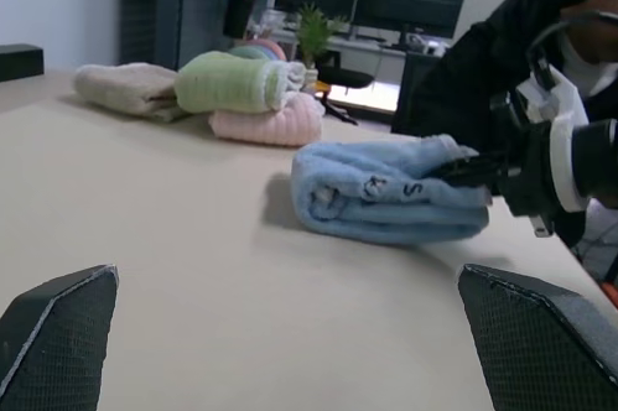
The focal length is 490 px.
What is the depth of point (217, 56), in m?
0.581
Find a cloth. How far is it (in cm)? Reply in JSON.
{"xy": [359, 191], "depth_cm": 36.5}
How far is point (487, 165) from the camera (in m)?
0.348
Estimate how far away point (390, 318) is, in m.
0.282
